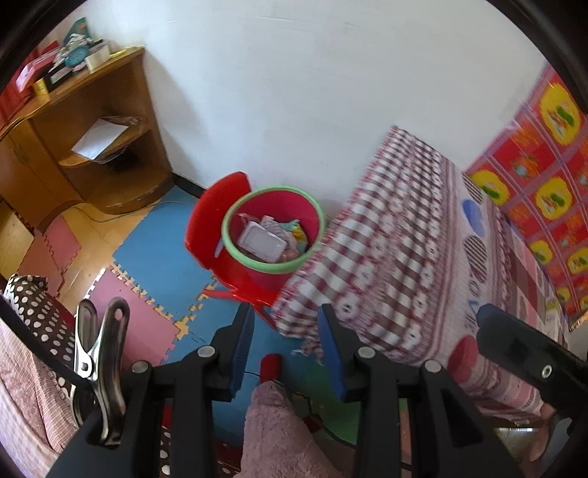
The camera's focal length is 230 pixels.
How far from the camera would you say the point at (104, 150) is? Answer in inches. No need to be exact. Answer: Its depth is about 25 inches.
Which one is closer up, the point at (214, 90) or the point at (155, 325)? Answer: That's the point at (214, 90).
Report the point-to-point distance between the point at (155, 325) and the point at (440, 179). Answer in inches. No need to be exact. Answer: About 43 inches.
depth from camera for the point at (199, 122)
Answer in inches. No need to be exact. Answer: That's 25 inches.
